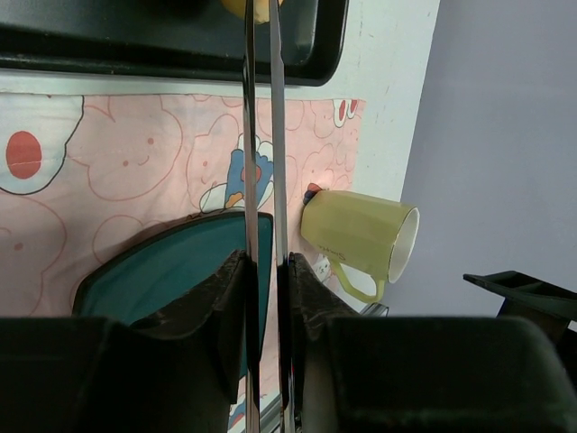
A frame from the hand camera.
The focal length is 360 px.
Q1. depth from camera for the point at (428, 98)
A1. roughly 677 mm

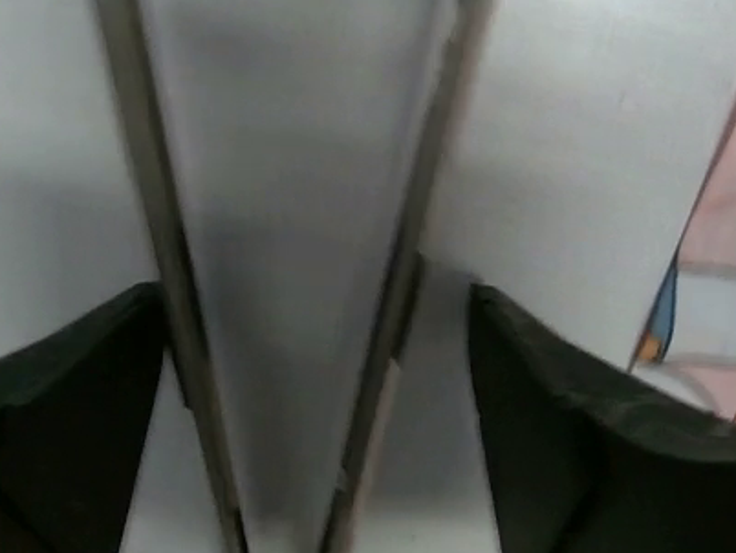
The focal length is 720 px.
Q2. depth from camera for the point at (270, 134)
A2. roughly 133 mm

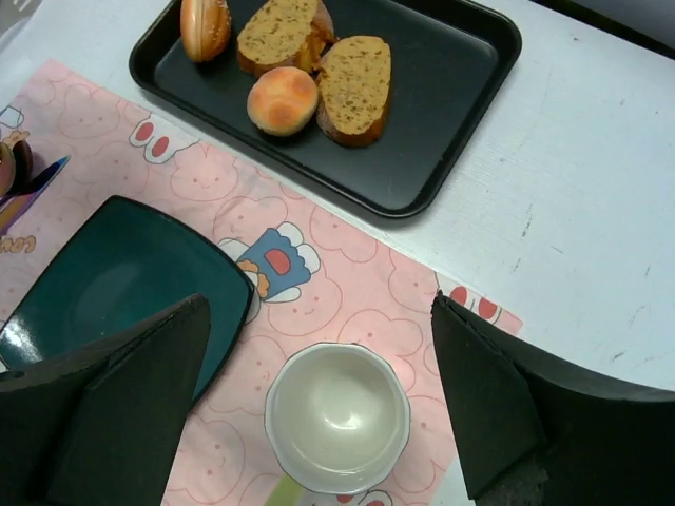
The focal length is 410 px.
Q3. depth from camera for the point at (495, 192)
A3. roughly 376 mm

